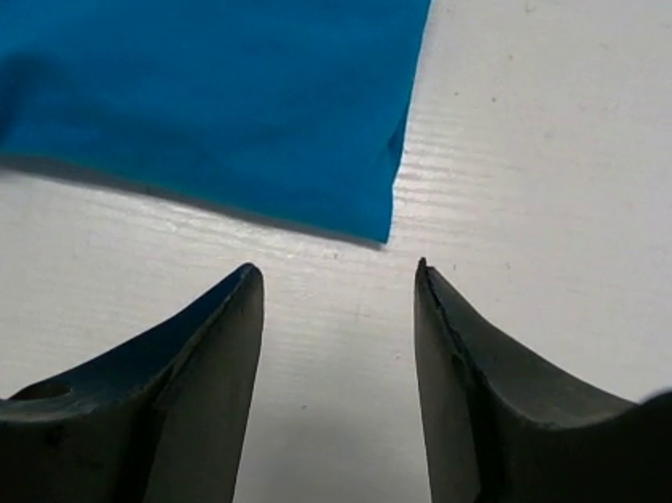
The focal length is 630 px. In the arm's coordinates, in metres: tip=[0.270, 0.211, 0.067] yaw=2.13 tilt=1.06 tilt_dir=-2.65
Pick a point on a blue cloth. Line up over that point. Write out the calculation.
Blue cloth: pixel (177, 3)
Spot straight below the gripper: (324, 291)
Error right in the picture ≈ -0.046 m
Error up in the picture ≈ 0.081 m
Picture right, in the arm's axes = (cos(yaw), sin(yaw)) = (cos(2.13), sin(2.13)) = (-0.531, 0.848)
Picture up, in the arm's axes = (-sin(yaw), cos(yaw)) = (-0.848, -0.531)
Move = error right * picture right + error up * picture up = -0.046 * (-0.531, 0.848) + 0.081 * (-0.848, -0.531) = (-0.044, -0.082) m
Goal = tip + move = (0.270, 0.211) + (-0.044, -0.082) = (0.226, 0.129) m
Length of the move = sqrt((-0.044)^2 + (-0.082)^2) = 0.093 m
Lined up before the move (within 0.02 m)? 0.093 >= 0.02, so no
